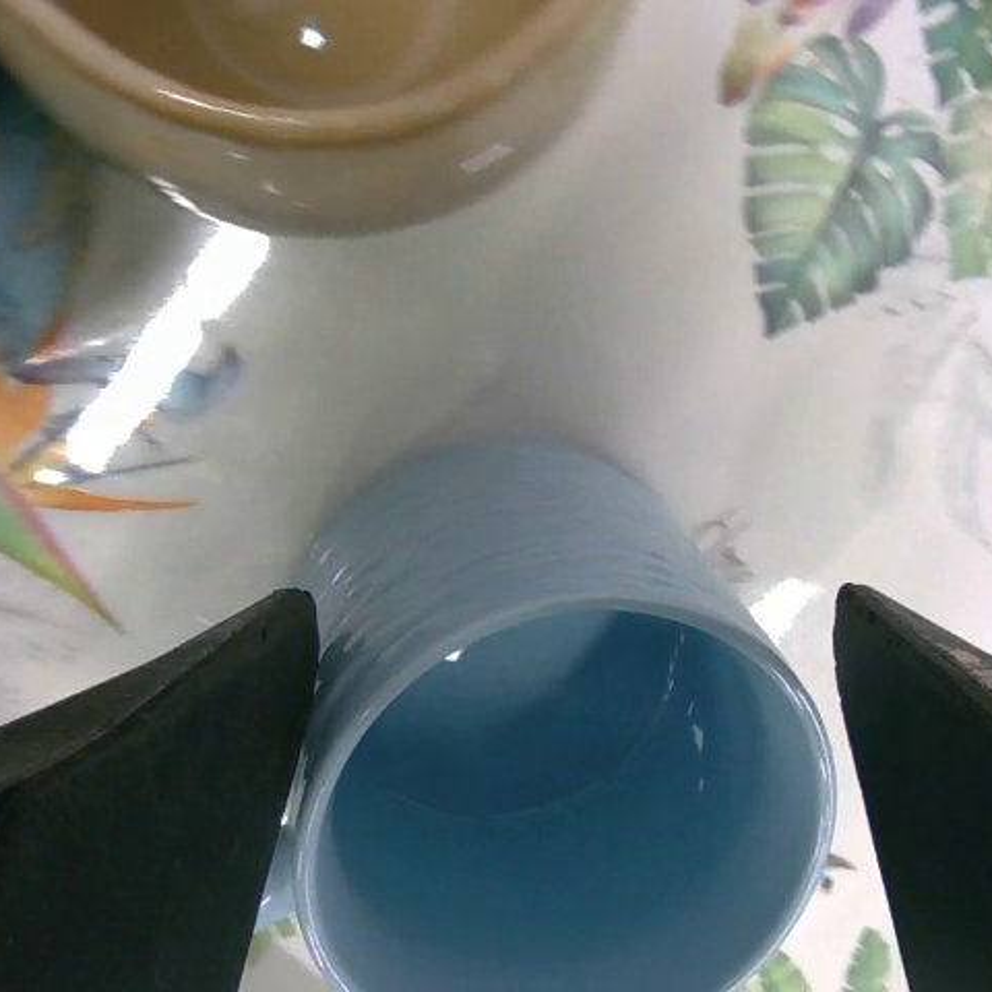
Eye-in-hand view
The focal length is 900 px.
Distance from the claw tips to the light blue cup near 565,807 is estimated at 7.3 cm.
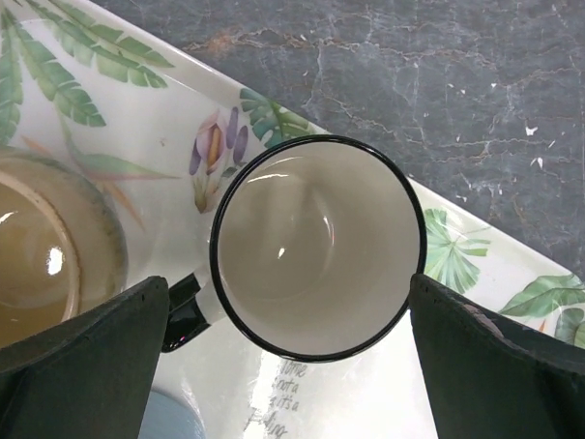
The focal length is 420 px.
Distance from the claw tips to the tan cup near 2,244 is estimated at 15.9 cm.
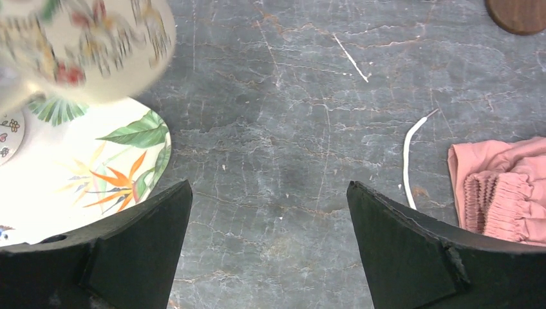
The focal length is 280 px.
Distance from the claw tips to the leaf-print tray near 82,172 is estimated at 22.9 cm.
